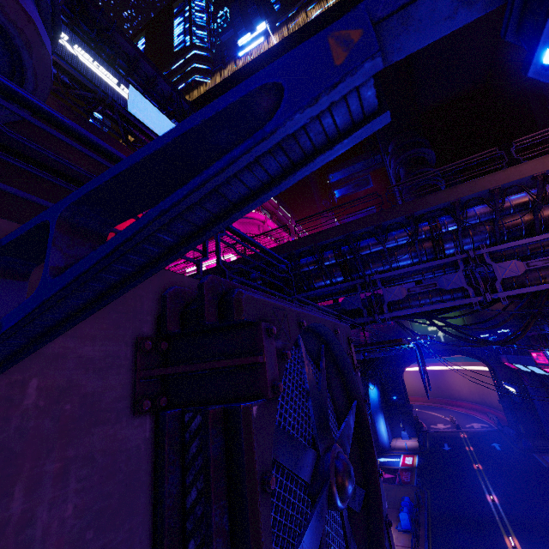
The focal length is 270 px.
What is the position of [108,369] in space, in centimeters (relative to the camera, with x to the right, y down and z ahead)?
(-130, 74, 215)

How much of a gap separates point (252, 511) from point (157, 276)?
83.7 inches

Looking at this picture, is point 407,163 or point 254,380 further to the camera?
point 407,163

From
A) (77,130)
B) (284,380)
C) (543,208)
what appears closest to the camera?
(77,130)

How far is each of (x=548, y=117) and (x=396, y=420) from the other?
183 feet

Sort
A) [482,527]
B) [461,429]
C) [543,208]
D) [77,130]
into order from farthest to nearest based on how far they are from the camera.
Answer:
1. [461,429]
2. [482,527]
3. [543,208]
4. [77,130]

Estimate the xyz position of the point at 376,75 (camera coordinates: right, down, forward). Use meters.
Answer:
(0.23, -0.45, 0.61)

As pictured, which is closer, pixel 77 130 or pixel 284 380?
pixel 77 130

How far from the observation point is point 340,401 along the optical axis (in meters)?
5.18

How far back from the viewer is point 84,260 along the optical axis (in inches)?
29.6

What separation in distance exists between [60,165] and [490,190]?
15.9 meters

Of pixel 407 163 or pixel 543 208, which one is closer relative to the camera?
pixel 543 208

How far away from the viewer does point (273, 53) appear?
60.2 m

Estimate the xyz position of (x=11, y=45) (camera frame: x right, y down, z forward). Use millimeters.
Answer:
(-4063, -3533, 4242)

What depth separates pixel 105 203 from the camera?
2.94 ft

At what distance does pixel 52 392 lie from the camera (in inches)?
71.0

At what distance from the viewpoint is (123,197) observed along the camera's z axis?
0.88 metres

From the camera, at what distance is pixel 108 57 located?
94.8 feet

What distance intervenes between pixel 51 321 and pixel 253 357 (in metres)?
1.55

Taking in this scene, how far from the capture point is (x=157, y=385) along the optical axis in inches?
97.0

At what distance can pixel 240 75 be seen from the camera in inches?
2506

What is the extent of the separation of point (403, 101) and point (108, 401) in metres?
70.1

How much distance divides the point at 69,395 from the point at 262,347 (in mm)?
1400
